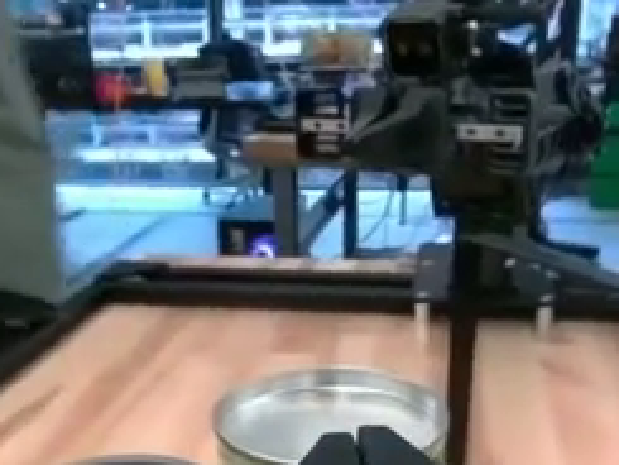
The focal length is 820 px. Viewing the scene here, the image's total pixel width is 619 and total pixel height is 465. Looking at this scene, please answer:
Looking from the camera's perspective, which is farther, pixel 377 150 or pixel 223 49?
pixel 223 49

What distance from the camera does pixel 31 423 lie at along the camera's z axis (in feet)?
1.79

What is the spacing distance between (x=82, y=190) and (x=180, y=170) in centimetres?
63.4

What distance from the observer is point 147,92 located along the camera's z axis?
14.584 ft

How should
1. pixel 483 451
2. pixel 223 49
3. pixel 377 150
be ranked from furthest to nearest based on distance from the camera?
pixel 223 49 > pixel 377 150 > pixel 483 451

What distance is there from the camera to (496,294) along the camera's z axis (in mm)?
748

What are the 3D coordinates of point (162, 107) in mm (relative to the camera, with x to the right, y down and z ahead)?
(-798, -665, 4484)

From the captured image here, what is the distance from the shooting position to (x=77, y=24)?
4670 mm

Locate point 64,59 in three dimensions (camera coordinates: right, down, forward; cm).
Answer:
(-132.5, -92.3, 446.7)

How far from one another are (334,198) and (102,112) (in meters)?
1.96

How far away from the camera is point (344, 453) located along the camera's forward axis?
95mm

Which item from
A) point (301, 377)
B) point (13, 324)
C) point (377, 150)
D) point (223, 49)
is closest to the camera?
point (301, 377)

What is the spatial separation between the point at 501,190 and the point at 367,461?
0.51m

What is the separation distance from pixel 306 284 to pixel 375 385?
0.56 meters

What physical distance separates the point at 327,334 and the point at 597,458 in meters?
0.28

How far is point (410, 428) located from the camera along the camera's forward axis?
232 mm

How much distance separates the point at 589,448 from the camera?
50.6 cm

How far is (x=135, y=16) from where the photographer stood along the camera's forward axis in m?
4.73

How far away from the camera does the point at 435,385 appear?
60.8 centimetres

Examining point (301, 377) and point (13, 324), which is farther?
point (13, 324)

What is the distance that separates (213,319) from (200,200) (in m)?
3.97

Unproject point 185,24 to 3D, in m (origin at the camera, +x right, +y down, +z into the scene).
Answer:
(-0.700, -1.153, 4.693)
